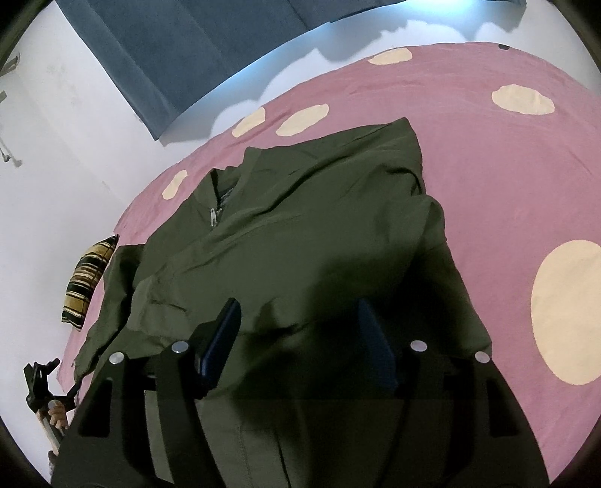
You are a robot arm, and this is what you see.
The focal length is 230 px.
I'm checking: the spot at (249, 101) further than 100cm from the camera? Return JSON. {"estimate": false}
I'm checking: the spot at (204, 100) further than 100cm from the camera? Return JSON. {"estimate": false}
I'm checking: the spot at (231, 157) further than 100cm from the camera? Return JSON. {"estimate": false}
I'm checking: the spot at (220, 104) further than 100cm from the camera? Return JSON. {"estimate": false}
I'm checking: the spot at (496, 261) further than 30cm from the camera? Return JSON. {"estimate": false}
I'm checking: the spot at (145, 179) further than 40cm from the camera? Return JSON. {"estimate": true}
